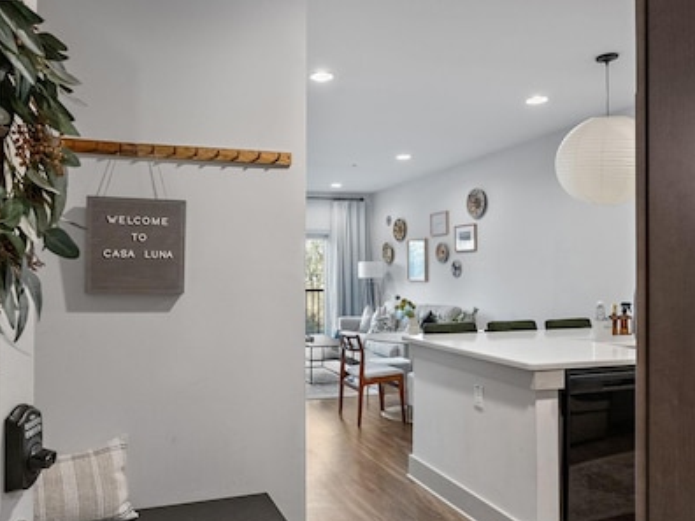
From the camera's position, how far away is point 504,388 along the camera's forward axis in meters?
2.81

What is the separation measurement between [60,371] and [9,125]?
1.40 metres

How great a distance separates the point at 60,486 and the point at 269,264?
3.66 feet

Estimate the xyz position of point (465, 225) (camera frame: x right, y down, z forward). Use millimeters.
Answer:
(1472, -425, 7262)

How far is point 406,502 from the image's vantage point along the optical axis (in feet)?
10.6

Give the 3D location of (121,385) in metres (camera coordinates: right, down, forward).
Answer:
(-0.86, 0.47, 1.99)

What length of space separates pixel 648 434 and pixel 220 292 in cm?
152

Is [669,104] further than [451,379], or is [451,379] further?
[451,379]

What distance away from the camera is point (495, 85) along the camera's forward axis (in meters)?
4.40

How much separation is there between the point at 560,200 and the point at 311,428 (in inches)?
130

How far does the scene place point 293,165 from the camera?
7.55 feet

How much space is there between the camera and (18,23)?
2.46 ft

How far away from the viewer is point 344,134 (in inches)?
229

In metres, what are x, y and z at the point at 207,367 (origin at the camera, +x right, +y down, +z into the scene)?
(-0.56, 0.43, 2.12)

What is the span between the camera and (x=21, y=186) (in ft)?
2.76

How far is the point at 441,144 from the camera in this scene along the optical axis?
6347 millimetres

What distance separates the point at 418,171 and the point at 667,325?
6.84 meters

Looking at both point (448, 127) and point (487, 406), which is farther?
point (448, 127)

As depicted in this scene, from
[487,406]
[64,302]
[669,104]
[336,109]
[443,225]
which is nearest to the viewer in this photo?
[669,104]

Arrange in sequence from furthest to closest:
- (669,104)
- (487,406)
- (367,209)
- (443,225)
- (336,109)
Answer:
(367,209), (443,225), (336,109), (487,406), (669,104)

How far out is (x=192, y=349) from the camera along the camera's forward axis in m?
2.10

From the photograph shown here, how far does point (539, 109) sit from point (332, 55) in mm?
2205

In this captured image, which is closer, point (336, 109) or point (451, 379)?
point (451, 379)
